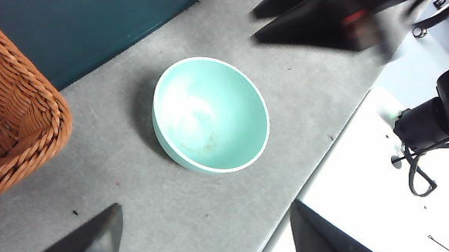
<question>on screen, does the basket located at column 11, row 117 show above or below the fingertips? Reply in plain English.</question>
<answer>In the photo, the basket located at column 11, row 117 is above the fingertips.</answer>
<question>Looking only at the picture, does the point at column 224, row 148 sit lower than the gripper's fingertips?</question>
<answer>Nope.</answer>
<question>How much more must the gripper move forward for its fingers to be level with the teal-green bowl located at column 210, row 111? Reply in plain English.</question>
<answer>Looking down the gripper's axis, the fingertips are behind the teal-green bowl located at column 210, row 111 by 10.9 inches.</answer>
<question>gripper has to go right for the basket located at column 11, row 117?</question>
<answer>Nope.</answer>
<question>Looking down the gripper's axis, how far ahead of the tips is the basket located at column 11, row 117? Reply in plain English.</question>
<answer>Along the tool axis, the basket located at column 11, row 117 sits beyond the tool tip by 6.8 inches.</answer>
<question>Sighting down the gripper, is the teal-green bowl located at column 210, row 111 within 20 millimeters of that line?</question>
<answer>Nope.</answer>
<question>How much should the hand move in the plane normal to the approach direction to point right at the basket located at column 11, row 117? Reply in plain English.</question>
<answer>The sideways and vertical offset from the gripper's axis to the basket located at column 11, row 117 is 6.4 inches to the left and 0.9 inches down.</answer>
